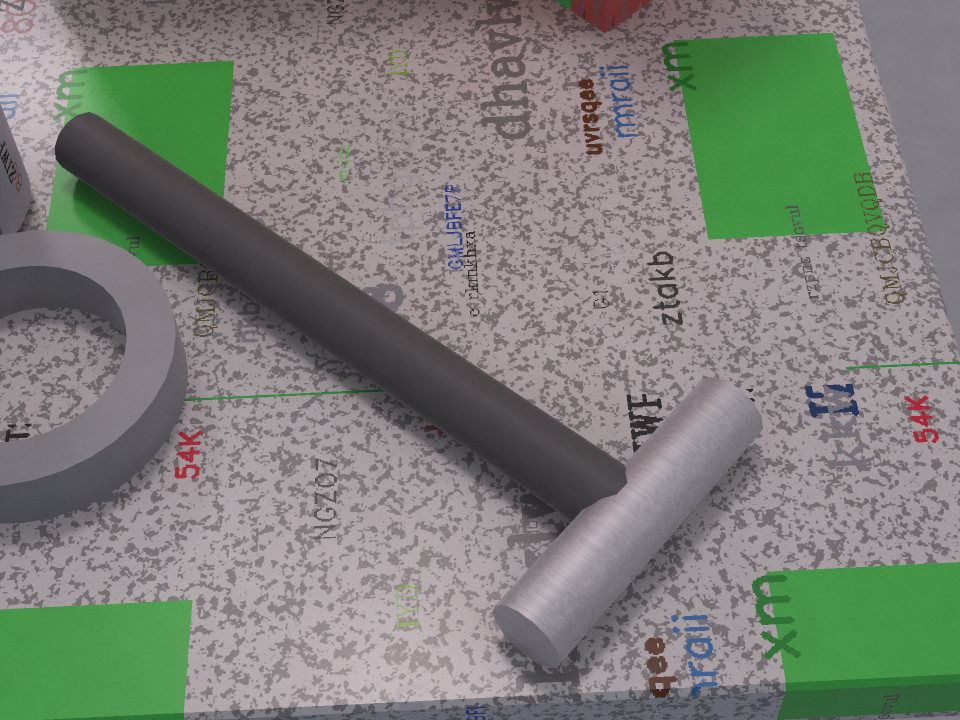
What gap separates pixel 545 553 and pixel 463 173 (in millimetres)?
186

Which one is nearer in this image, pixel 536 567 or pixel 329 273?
pixel 536 567

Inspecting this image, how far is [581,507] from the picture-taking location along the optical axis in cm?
48.6

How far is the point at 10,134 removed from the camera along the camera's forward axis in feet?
1.869

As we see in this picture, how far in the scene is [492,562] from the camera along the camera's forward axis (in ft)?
1.628

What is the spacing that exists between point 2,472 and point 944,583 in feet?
1.008

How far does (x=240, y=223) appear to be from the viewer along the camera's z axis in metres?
0.553

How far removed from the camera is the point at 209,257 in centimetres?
55.5

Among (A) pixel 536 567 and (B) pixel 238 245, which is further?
(B) pixel 238 245

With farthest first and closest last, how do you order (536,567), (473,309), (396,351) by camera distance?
1. (473,309)
2. (396,351)
3. (536,567)

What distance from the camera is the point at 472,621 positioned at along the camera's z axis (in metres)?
0.484

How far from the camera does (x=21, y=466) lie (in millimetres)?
494

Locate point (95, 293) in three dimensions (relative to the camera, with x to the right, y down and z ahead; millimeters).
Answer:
(-139, -24, 548)

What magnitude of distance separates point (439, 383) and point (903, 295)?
0.589ft

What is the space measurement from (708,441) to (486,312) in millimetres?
107

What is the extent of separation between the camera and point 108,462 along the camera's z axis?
19.84 inches

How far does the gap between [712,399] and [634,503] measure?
49 mm

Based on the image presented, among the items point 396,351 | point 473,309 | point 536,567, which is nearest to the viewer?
point 536,567

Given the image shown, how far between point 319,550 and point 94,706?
0.086m

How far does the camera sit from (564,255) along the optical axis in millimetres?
574

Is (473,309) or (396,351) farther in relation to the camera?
(473,309)

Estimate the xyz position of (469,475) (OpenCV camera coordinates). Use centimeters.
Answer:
(-0.4, 3.9, 51.6)

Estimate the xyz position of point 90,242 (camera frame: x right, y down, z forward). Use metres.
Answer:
(-0.142, -0.043, 0.551)
